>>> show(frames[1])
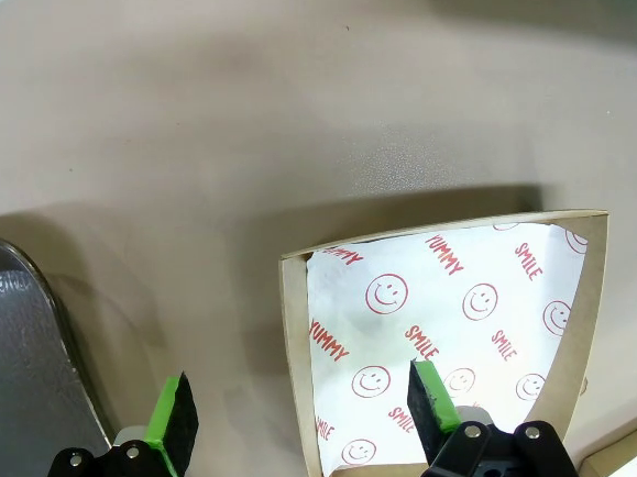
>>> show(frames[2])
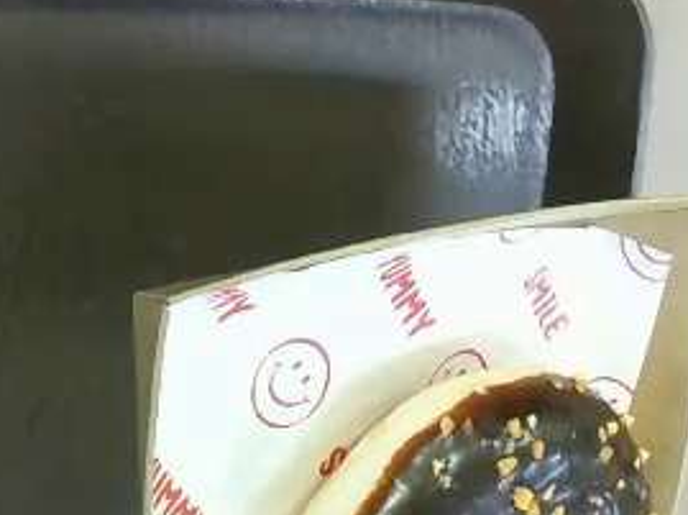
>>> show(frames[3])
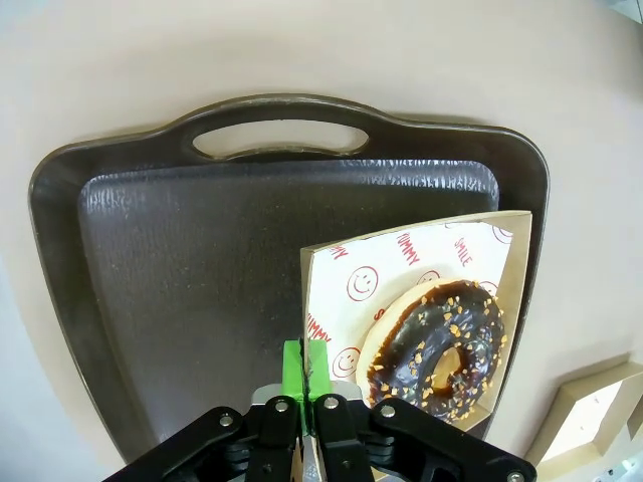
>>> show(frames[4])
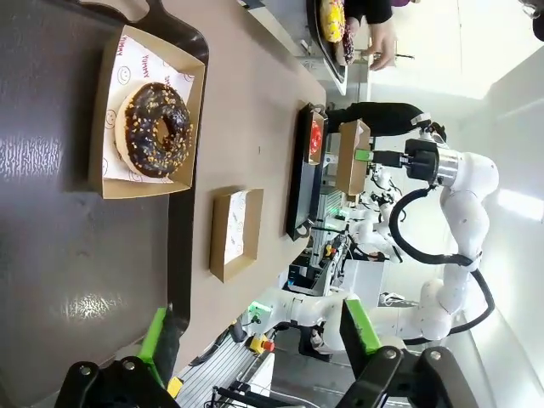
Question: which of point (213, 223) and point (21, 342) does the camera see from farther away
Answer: point (213, 223)

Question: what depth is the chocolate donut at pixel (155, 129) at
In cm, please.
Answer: 26.3

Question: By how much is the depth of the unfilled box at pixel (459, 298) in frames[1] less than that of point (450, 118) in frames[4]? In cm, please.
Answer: 407.3

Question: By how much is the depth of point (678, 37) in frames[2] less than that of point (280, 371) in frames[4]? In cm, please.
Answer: 416.6

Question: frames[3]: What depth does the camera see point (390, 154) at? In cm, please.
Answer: 18.5

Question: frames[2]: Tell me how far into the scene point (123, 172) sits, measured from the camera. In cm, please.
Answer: 25.2

